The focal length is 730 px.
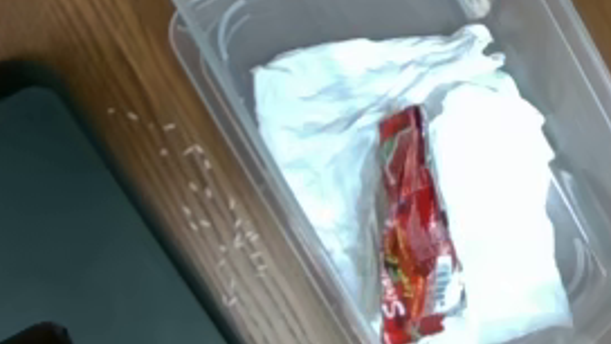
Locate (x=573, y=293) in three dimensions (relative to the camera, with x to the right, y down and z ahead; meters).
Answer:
(0.181, 0.083, 0.479)

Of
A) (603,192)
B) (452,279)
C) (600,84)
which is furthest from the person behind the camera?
(603,192)

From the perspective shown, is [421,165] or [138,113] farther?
[138,113]

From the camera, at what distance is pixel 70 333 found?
1.431 ft

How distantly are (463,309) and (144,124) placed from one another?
21.8 centimetres

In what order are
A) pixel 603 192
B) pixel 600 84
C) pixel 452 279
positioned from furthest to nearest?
pixel 603 192 → pixel 452 279 → pixel 600 84

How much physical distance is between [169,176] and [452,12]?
0.675 ft

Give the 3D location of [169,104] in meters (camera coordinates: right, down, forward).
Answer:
(-0.077, -0.041, 0.448)

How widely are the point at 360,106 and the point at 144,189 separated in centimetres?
13.4

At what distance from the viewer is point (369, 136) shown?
1.438ft

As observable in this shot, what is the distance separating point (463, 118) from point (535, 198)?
77 mm

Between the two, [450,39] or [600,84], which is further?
[450,39]

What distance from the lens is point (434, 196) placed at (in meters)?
0.419

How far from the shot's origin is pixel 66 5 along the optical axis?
17.31 inches

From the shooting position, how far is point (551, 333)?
473 millimetres

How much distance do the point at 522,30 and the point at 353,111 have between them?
0.116 m

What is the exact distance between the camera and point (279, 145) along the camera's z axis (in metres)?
0.442

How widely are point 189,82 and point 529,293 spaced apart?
249 mm

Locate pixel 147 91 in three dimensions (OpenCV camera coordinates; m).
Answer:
(-0.090, -0.048, 0.446)

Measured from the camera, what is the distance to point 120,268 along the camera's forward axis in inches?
17.32

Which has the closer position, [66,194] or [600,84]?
[600,84]

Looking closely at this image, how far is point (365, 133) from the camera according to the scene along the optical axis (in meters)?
0.439

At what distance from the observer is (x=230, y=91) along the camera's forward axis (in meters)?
0.404
